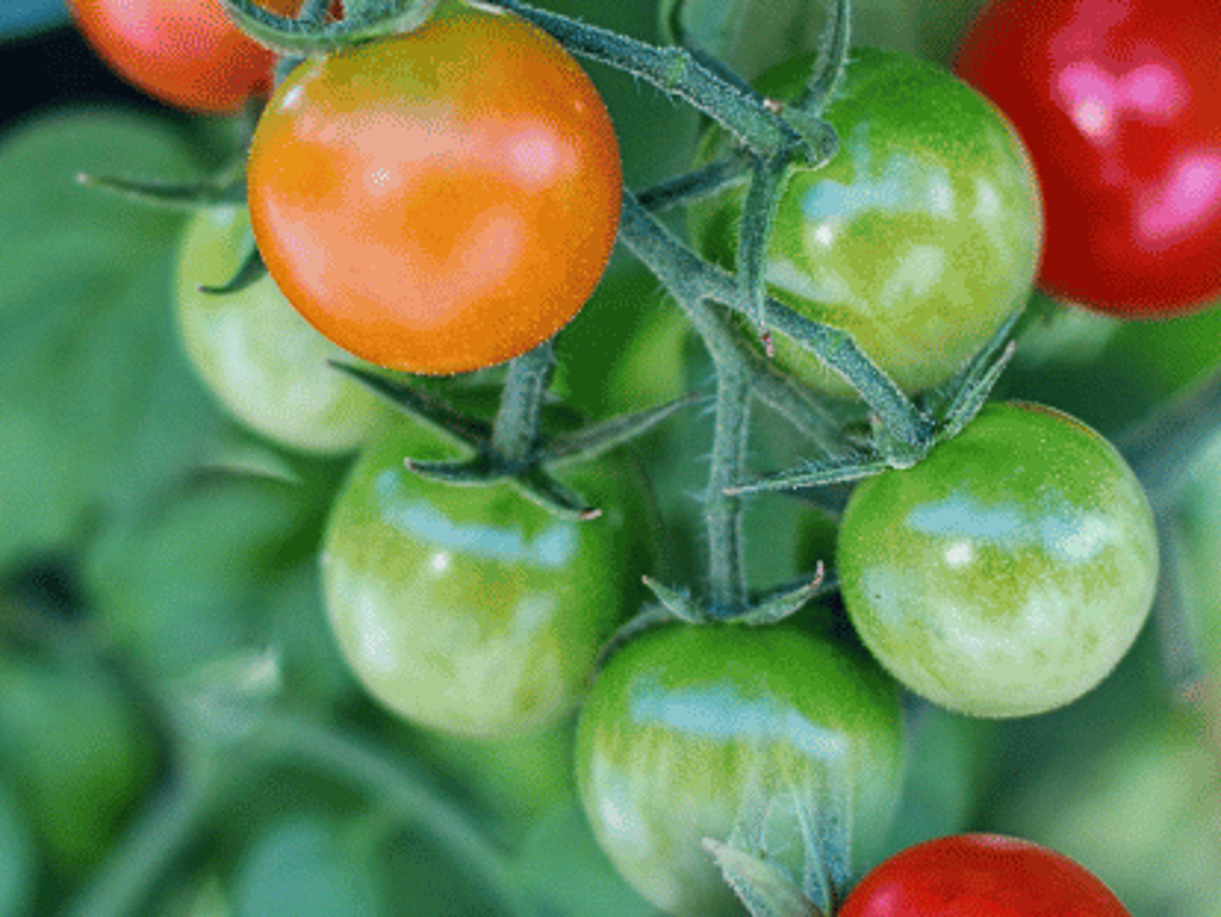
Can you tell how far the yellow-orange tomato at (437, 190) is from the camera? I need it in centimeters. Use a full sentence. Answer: In camera coordinates, the yellow-orange tomato at (437, 190) has a depth of 23.5 cm.
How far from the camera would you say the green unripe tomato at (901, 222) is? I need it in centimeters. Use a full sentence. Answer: The green unripe tomato at (901, 222) lies at roughly 25.8 cm from the camera.
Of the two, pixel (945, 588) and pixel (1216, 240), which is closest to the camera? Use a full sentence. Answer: Comparing pixel (945, 588) with pixel (1216, 240), the nearer to the camera is pixel (945, 588).
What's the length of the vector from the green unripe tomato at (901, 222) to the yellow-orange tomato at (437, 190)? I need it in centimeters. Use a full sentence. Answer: Measured in 3D, the distance from the green unripe tomato at (901, 222) to the yellow-orange tomato at (437, 190) is 4.0 cm.
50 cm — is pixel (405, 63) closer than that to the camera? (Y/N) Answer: Y
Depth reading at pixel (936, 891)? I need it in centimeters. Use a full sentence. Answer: Seen from the camera, pixel (936, 891) lies at a depth of 25.4 cm.
